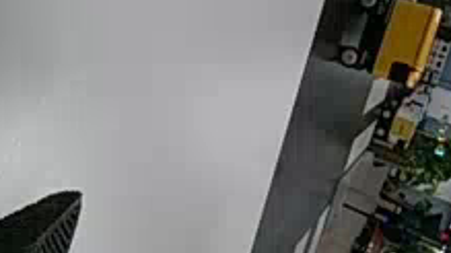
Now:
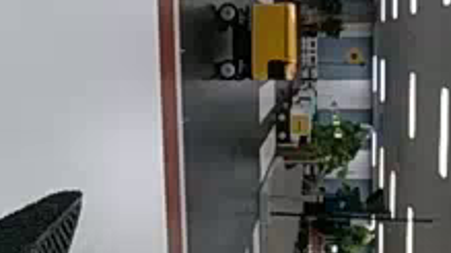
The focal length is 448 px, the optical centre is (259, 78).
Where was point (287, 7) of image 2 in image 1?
[433, 11]
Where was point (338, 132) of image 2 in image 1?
[440, 149]
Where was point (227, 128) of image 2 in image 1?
[329, 112]
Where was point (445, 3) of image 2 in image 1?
out of view
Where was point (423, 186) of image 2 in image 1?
out of view
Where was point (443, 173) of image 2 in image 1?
out of view
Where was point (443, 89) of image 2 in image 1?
out of view
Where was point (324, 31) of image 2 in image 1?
out of view
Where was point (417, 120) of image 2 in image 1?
out of view
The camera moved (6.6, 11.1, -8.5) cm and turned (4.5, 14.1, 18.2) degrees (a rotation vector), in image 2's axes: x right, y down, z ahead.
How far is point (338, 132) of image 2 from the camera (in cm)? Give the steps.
Match in image 1: (440, 149)
Lens distortion: small
Without the rotation = (440, 149) rotated by (-4.5, -14.1, -18.2) degrees = (341, 139)
Shift in y = 139 - 132 = 7 px, too small to triangulate
Estimated depth ≈ 915.9 cm
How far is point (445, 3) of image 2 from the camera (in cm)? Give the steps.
Match in image 1: out of view, so can't triangulate
Estimated depth ≈ 625.0 cm
